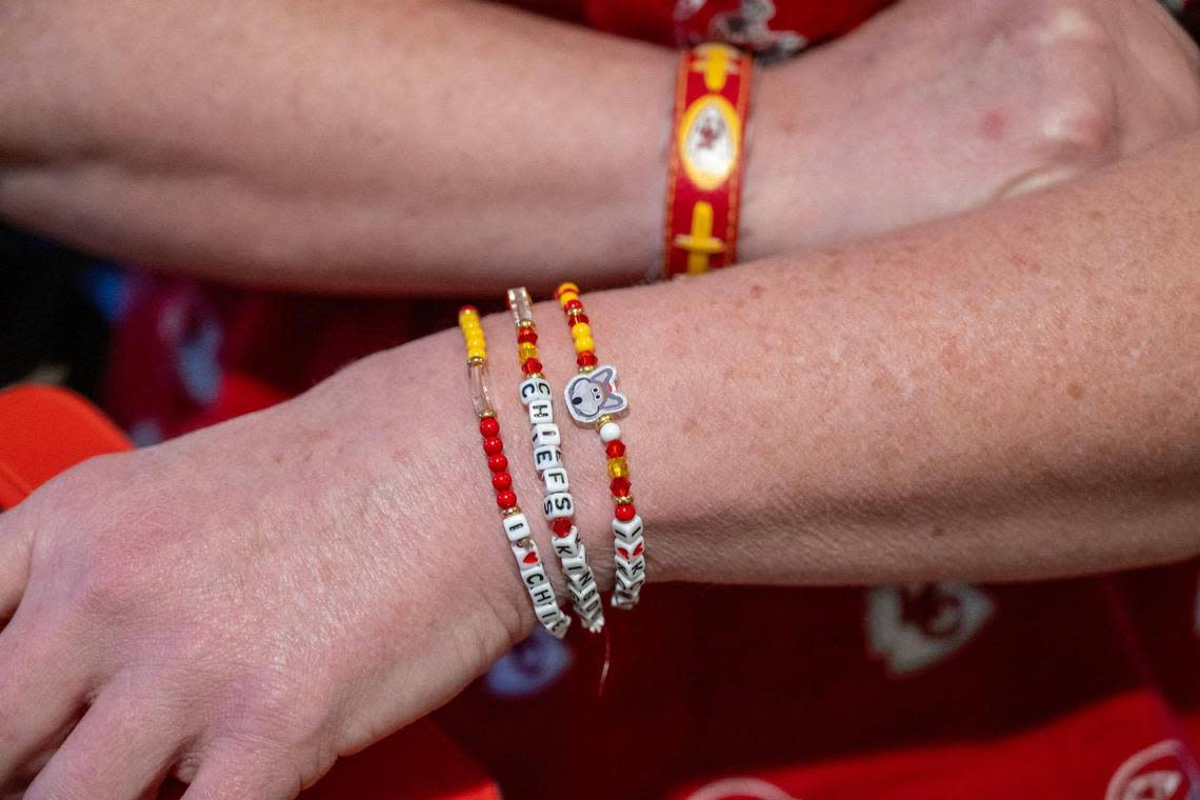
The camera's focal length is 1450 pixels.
Measured along its longest side, the beaded bracelet at pixel column 555, row 470 is about 6.2 centimeters.
